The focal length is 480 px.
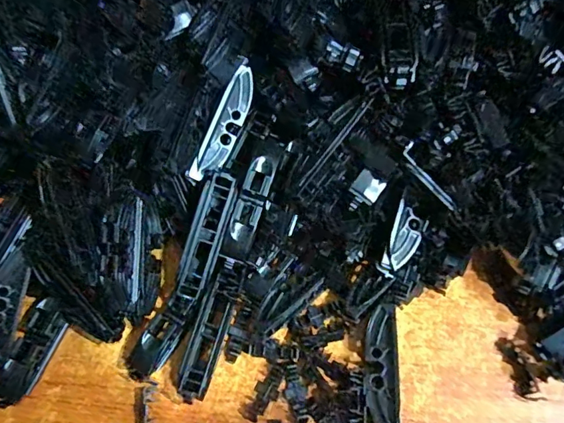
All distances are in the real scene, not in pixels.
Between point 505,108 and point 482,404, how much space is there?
164 millimetres

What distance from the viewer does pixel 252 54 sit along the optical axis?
0.291m

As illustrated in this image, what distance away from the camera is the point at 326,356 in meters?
0.281

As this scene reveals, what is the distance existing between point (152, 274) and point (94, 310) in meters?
0.040

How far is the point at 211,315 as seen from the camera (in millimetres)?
283

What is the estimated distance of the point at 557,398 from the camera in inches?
10.73

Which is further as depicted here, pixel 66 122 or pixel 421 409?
pixel 66 122

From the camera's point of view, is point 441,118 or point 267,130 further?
point 267,130

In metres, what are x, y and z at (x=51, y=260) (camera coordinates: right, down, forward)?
(-0.141, 0.030, 0.284)

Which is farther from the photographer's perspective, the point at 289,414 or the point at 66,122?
the point at 66,122

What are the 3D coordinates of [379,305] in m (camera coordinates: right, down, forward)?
(0.057, 0.056, 0.282)

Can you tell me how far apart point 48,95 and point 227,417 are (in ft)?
0.755

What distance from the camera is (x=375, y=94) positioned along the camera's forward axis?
27.3 centimetres

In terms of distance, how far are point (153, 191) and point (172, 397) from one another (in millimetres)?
124

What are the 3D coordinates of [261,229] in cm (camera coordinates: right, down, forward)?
(-1.3, 1.2, 28.8)

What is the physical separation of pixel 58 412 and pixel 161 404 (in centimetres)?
6.1

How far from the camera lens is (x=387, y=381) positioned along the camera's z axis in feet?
0.863

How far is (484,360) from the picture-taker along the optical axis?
283 mm

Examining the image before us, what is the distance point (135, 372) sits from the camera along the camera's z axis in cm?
27.6

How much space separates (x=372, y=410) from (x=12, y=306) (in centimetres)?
21.7

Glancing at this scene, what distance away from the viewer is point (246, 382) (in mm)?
278
